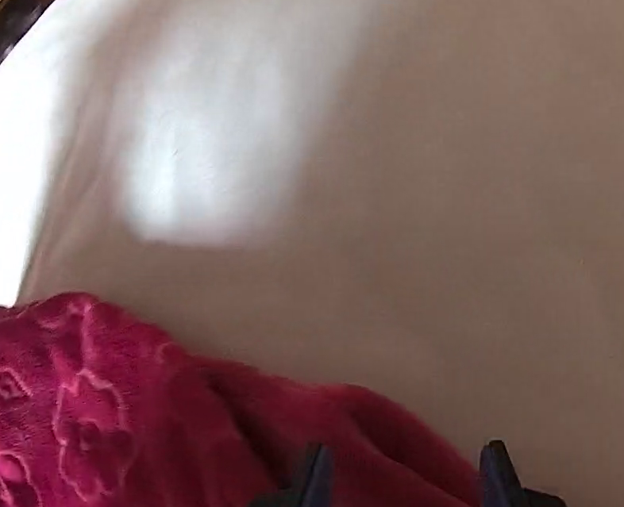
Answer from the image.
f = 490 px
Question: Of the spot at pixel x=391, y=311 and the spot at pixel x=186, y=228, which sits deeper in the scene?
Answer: Checking the spot at pixel x=391, y=311 against the spot at pixel x=186, y=228, the farther from the camera turns out to be the spot at pixel x=186, y=228.

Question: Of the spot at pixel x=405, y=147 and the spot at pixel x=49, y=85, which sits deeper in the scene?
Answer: Checking the spot at pixel x=405, y=147 against the spot at pixel x=49, y=85, the farther from the camera turns out to be the spot at pixel x=49, y=85.

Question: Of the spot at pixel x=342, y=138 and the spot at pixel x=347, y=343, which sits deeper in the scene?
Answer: Checking the spot at pixel x=342, y=138 against the spot at pixel x=347, y=343, the farther from the camera turns out to be the spot at pixel x=342, y=138.

